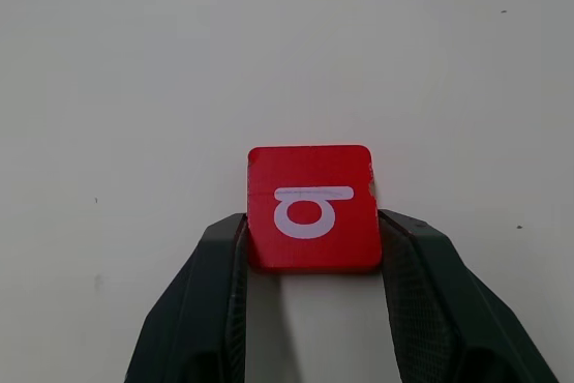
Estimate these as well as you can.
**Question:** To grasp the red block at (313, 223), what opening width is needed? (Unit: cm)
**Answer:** 3.0 centimeters

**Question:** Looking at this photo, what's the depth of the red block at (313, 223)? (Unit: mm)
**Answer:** 96 millimeters

